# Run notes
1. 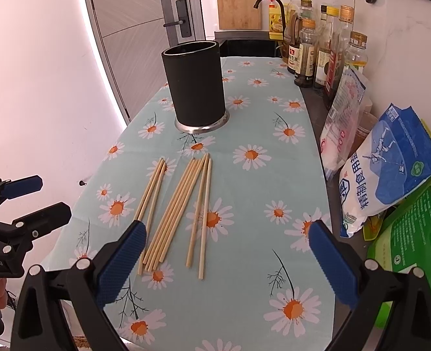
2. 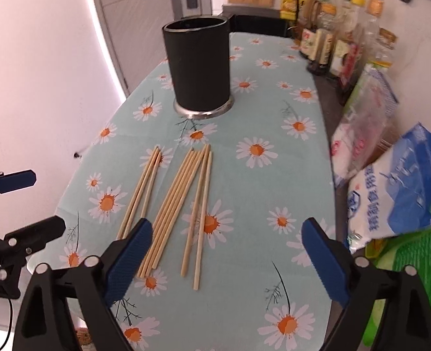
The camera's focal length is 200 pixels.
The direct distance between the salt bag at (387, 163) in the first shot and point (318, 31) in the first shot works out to 407 millimetres.
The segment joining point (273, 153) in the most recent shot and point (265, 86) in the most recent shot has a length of 188 millimetres.
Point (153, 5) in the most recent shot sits 917 millimetres from the camera.
